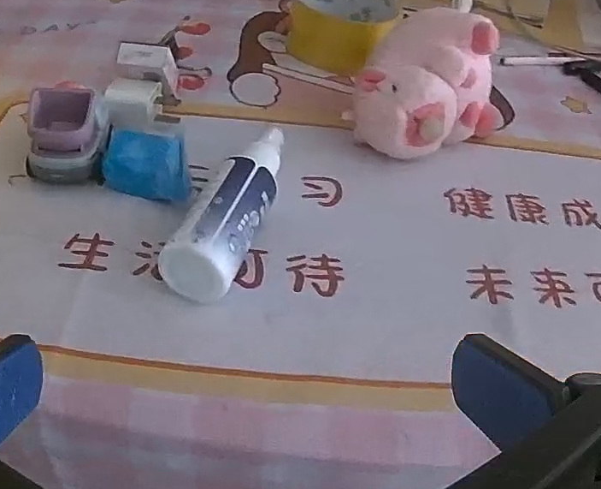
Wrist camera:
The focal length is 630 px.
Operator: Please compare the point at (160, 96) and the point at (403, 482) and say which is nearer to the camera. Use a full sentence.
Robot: Comparing how far the point at (160, 96) and the point at (403, 482) are from the camera, the nearer is the point at (403, 482).
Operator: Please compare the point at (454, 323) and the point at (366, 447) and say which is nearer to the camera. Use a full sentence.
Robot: Comparing how far the point at (454, 323) and the point at (366, 447) are from the camera, the nearer is the point at (366, 447).
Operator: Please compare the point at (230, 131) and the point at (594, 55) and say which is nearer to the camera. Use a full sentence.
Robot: Comparing how far the point at (230, 131) and the point at (594, 55) are from the camera, the nearer is the point at (230, 131).
